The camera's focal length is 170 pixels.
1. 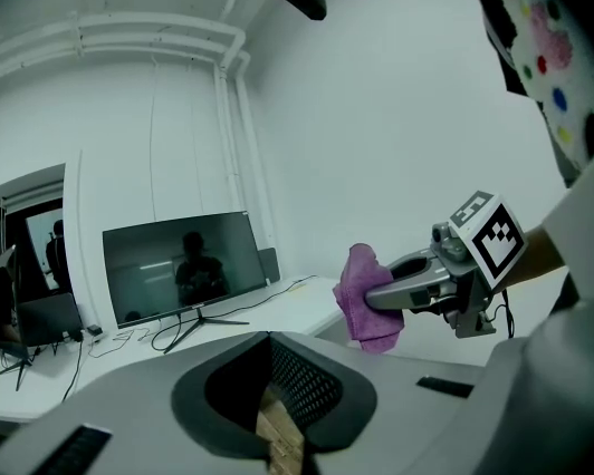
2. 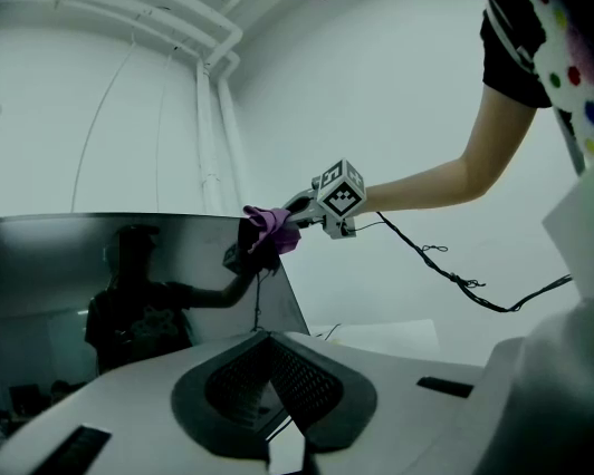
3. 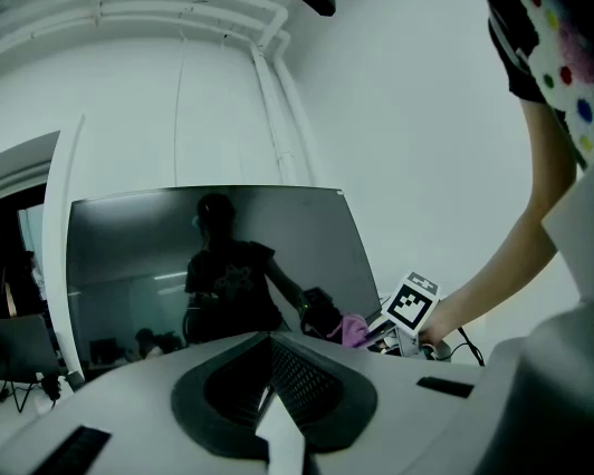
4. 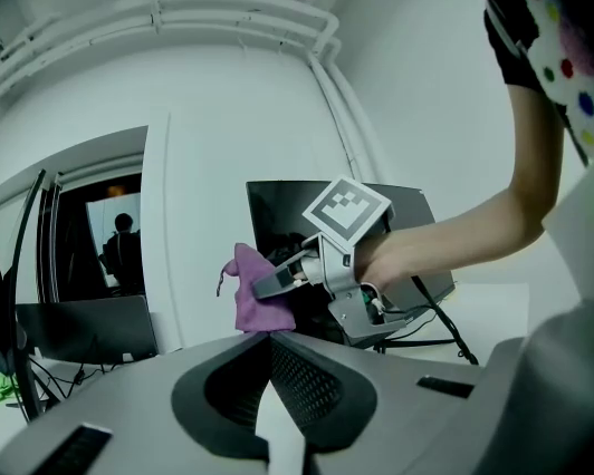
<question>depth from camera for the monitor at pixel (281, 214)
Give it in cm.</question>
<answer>about 32.1 cm</answer>
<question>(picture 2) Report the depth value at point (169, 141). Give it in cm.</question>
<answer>about 61.8 cm</answer>
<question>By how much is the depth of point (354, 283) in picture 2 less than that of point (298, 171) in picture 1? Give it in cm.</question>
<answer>40.0 cm</answer>
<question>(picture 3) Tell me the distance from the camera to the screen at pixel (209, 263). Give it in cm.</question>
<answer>about 23.8 cm</answer>
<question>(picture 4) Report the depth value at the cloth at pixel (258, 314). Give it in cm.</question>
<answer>about 20.7 cm</answer>
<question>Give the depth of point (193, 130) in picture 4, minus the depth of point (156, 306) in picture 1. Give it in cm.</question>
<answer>20.5 cm</answer>
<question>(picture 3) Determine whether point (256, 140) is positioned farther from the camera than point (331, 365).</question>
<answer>yes</answer>
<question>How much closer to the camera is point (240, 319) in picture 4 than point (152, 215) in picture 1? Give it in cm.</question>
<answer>58.3 cm</answer>
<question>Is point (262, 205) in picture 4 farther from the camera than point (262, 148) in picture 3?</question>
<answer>no</answer>
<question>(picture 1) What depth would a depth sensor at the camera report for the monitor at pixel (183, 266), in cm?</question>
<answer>about 55.0 cm</answer>
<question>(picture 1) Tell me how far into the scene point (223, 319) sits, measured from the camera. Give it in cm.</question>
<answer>about 64.0 cm</answer>
